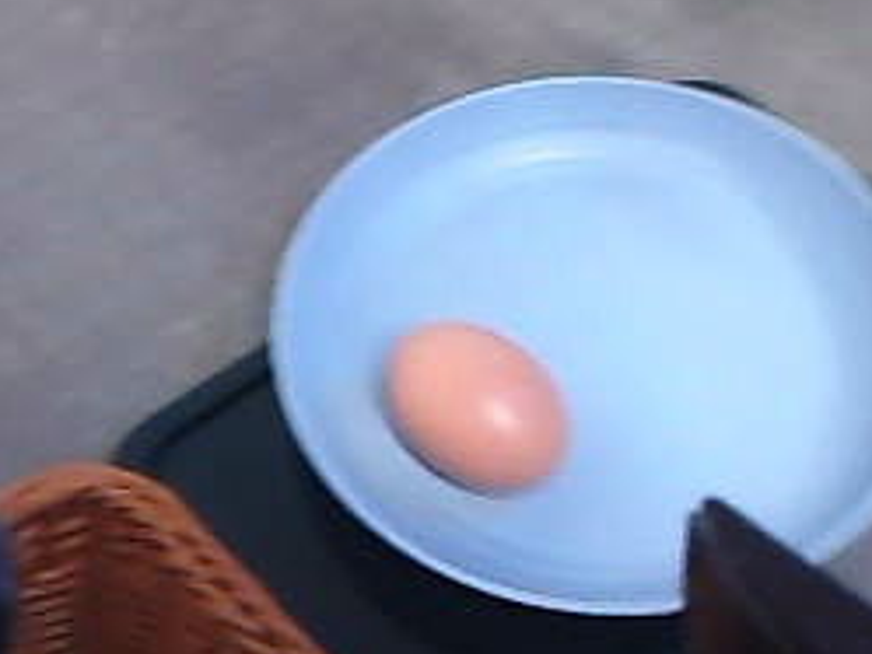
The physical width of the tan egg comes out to 6 centimeters.
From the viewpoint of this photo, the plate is 53 centimeters away.
